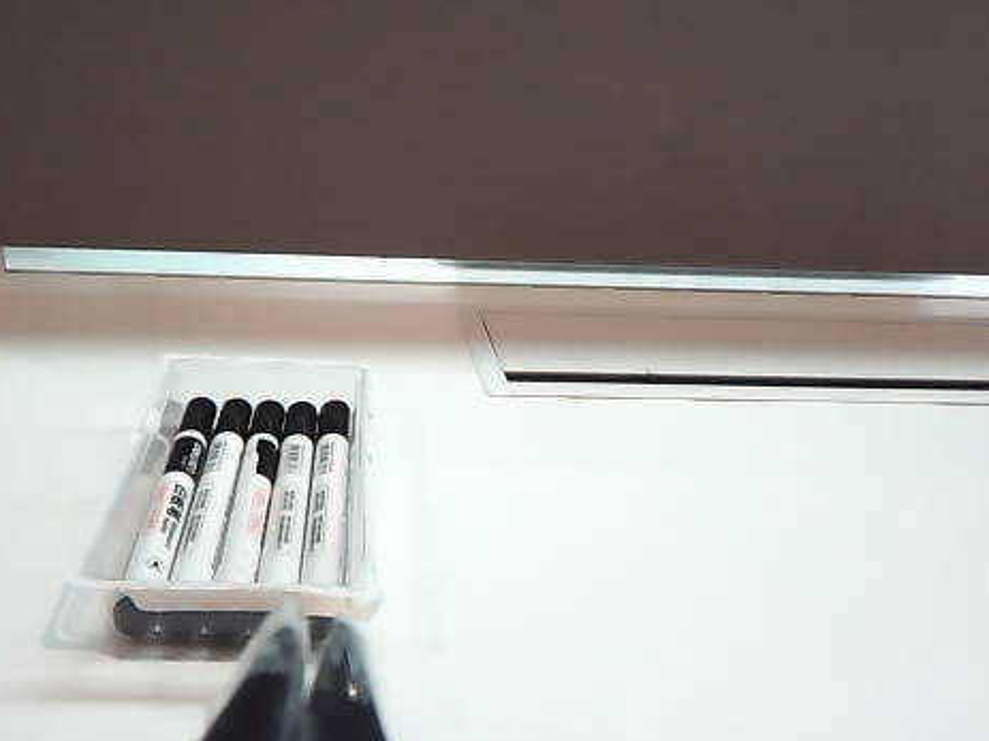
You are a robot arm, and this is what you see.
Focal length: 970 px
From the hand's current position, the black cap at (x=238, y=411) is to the left.
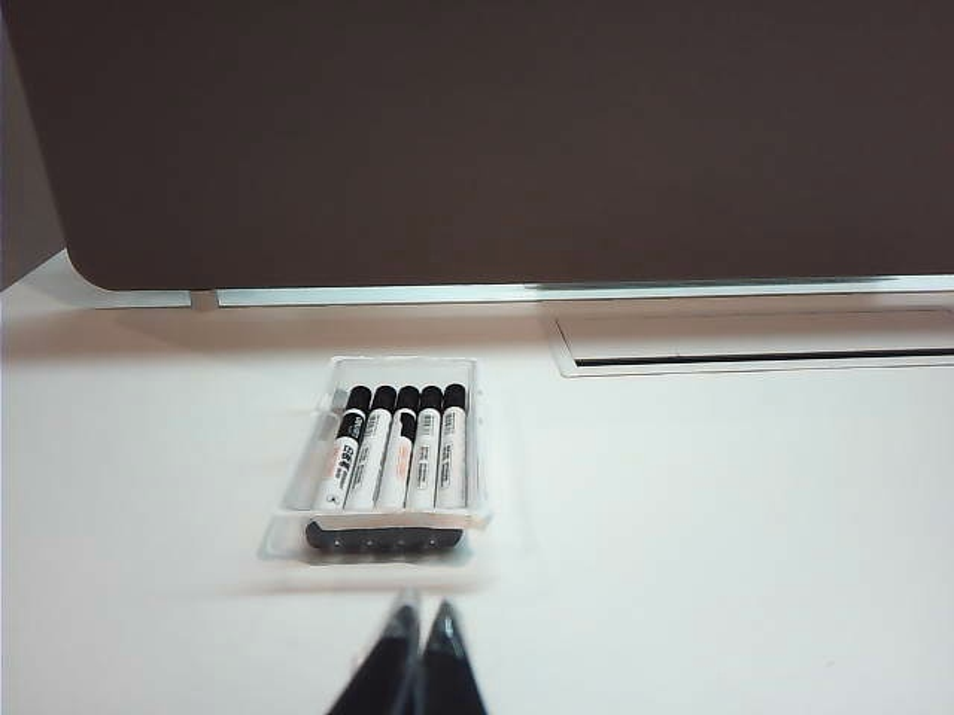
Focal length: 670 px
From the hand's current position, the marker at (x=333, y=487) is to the left.
